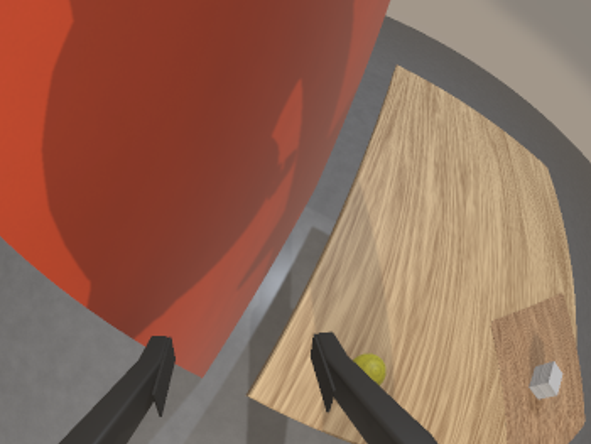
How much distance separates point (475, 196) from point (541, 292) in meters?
0.230

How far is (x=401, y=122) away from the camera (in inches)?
21.89

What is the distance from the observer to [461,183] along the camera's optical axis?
0.503 metres

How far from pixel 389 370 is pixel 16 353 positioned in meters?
1.115

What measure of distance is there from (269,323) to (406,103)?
2.469 ft

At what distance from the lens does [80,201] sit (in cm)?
5.5

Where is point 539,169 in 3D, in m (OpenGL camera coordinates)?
(0.744, 0.150, -0.674)

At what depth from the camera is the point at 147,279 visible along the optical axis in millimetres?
111

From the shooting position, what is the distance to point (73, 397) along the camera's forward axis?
610 mm

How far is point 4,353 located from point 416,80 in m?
1.578

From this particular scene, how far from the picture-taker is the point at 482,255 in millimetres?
420

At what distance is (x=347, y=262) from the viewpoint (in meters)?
0.353

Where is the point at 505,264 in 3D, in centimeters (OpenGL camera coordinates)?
(37.1, -7.1, -42.6)

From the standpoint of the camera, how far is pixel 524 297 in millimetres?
400
